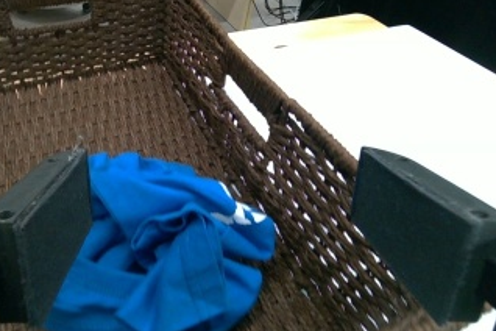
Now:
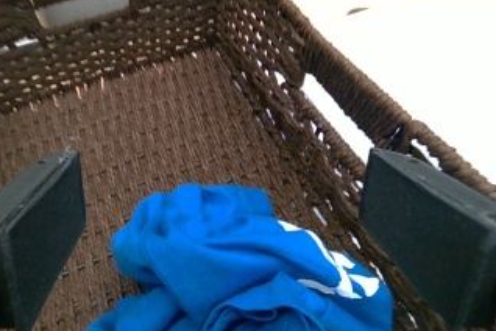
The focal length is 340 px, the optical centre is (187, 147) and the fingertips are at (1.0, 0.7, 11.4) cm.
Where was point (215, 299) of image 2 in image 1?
[142, 216]
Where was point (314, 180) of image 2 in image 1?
[232, 161]
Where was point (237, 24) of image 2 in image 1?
[179, 41]
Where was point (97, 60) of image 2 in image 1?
[59, 62]
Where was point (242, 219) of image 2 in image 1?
[168, 172]
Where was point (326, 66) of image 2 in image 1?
[237, 66]
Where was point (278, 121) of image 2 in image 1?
[207, 117]
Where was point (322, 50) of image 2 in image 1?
[234, 54]
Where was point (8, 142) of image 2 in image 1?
out of view
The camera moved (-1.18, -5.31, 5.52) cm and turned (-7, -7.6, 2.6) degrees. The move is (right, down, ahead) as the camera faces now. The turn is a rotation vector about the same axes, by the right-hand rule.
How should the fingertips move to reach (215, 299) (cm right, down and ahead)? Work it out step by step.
In image 1: (142, 216)
Lens distortion: small
With the camera's turn undone = (142, 216) rotated by (7, 7.6, -2.6) degrees = (190, 174)
Parallax in y = 174 - 299 = -125 px
Pixels from centre = 174 - 147 = 27 px
Depth = (focal length * move down - pixels from centre * move ahead) / parallax = (340 * (-5.31) - 27 * 5.52) / (-125) = (-1805.4 - 149.04) / (-125) = -1954.44 / (-125) = 15.6 cm
Right of the camera = (x - centre x) * depth / focal length = (215 - 187) * 15.6 / 340 = 1.3 cm
Down from the camera = (y - centre y) * depth / focal length = (299 - 147) * 15.6 / 340 = 7.0 cm
Offset = (right, down, depth) - fingertips = (1.3, 7.0, 15.6) - (1.0, 0.7, 11.4) = (0.3, 6.3, 4.2) cm
Between the fingers? no
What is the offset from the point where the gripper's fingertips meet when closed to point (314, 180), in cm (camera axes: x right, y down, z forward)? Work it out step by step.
In image 1: (232, 161)
Lens distortion: small
With the camera's turn undone = (232, 161) rotated by (7, 7.6, -2.6) degrees = (279, 116)
Parallax in y = 116 - 180 = -64 px
Pixels from centre = 116 - 147 = -31 px
Depth = (focal length * move down - pixels from centre * move ahead) / parallax = (340 * (-5.31) - (-31) * 5.52) / (-64) = (-1805.4 - (-171.12)) / (-64) = -1634.28 / (-64) = 25.5 cm
Right of the camera = (x - centre x) * depth / focal length = (314 - 187) * 25.5 / 340 = 9.5 cm
Down from the camera = (y - centre y) * depth / focal length = (180 - 147) * 25.5 / 340 = 2.5 cm
Offset = (right, down, depth) - fingertips = (9.5, 2.5, 25.5) - (1.0, 0.7, 11.4) = (8.5, 1.8, 14.1) cm
Between the fingers? no
